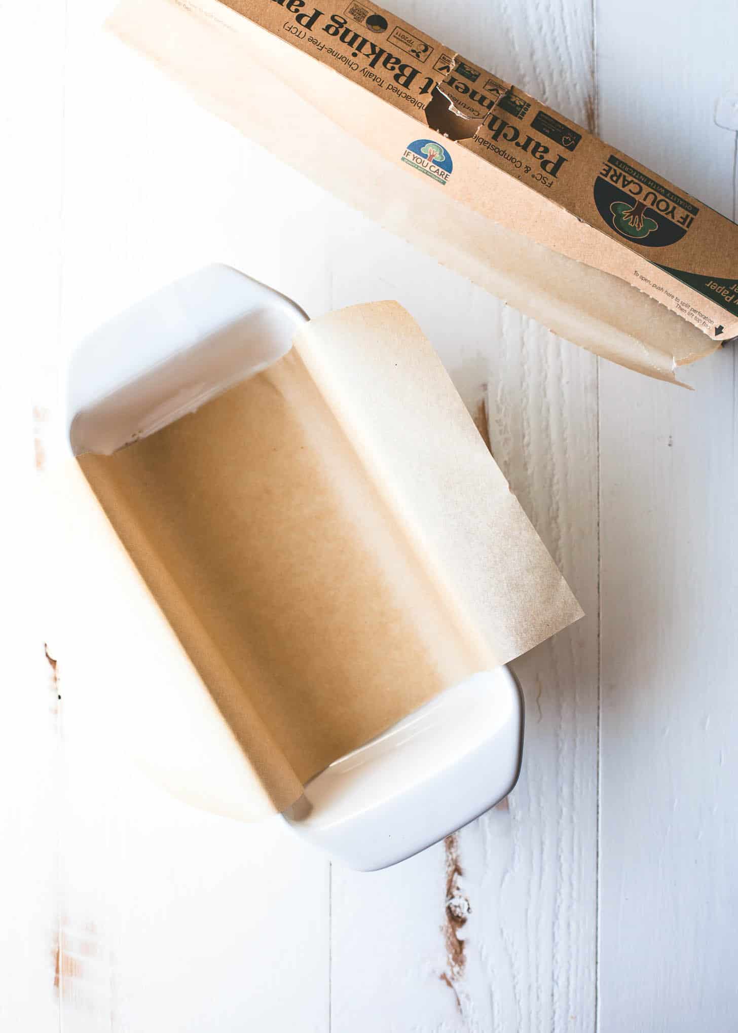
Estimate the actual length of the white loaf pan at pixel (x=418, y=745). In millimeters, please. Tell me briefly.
Somewhere around 240 mm.
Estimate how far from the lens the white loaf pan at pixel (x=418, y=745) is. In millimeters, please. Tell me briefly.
431 mm, roughly.
